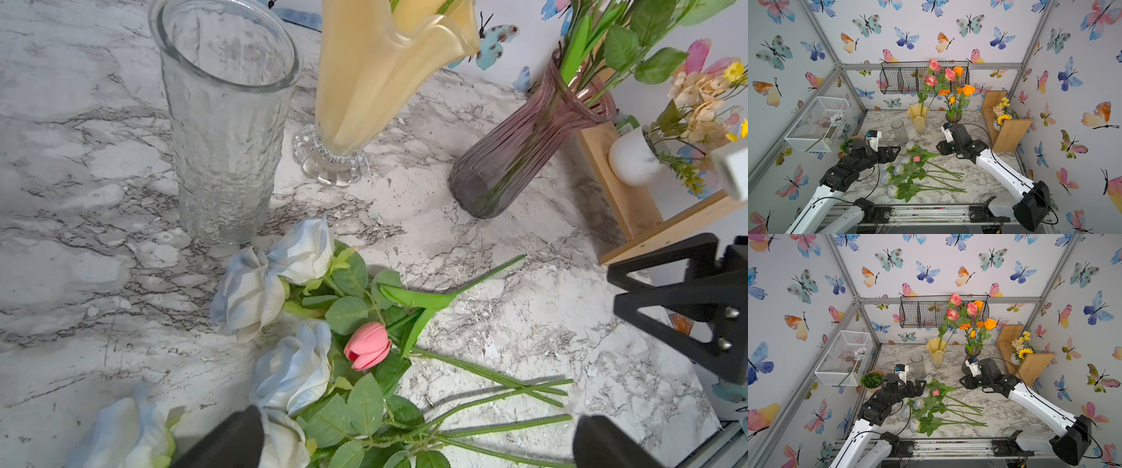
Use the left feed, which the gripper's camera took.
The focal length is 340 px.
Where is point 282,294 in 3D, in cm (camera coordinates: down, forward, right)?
(5.0, 30.5, -7.7)

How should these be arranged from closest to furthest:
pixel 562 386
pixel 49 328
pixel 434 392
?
pixel 49 328 < pixel 434 392 < pixel 562 386

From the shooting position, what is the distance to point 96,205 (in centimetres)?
33.1

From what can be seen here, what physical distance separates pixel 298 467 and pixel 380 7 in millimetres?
298

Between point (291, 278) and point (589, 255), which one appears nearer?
point (291, 278)

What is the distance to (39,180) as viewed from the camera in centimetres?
32.4

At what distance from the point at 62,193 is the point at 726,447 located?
0.968 meters

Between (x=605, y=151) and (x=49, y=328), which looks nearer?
(x=49, y=328)

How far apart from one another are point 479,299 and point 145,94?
0.442m

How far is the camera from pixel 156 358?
297 millimetres

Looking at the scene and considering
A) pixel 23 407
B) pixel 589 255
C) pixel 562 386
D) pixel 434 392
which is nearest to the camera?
pixel 23 407

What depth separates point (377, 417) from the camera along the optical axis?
0.294 m

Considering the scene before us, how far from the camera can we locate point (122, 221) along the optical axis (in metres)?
0.332

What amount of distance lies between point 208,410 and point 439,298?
0.234 meters

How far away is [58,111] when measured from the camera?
1.161ft

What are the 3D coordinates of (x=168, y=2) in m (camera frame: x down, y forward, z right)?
(-0.117, 0.202, -0.110)

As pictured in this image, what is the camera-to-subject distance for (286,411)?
262 mm

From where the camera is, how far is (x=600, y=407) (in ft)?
1.451

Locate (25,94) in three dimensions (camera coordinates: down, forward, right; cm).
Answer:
(-11.7, 35.0, -30.9)

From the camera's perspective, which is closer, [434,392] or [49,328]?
[49,328]

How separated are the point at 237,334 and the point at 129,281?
0.094m

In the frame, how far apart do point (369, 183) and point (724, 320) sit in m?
0.369

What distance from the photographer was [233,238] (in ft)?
1.138
